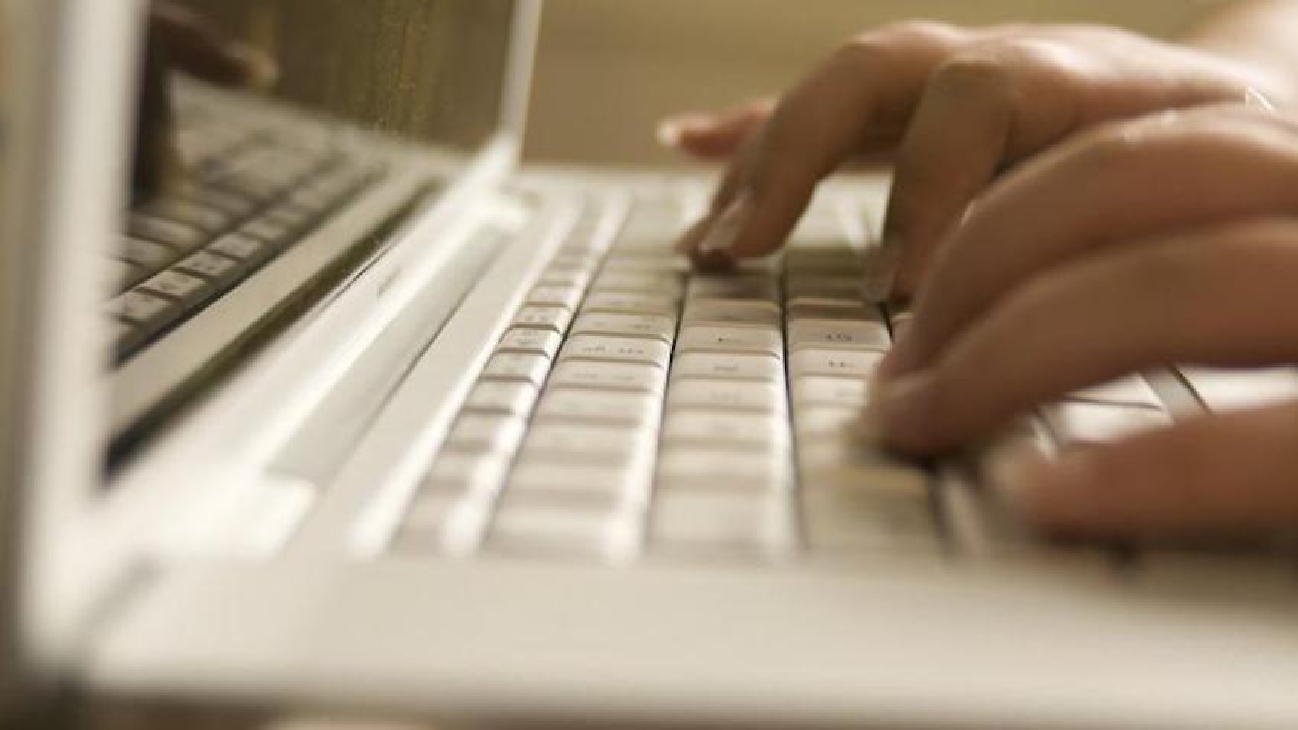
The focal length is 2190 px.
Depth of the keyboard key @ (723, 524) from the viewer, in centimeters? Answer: 27.8 cm
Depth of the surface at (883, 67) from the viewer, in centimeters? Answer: 43.8 cm
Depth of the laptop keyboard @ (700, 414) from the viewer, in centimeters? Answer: 31.7 cm
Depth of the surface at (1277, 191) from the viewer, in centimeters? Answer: 29.3 cm
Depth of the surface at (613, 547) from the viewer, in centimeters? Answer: 27.2 cm
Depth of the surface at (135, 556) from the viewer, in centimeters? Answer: 26.0 cm
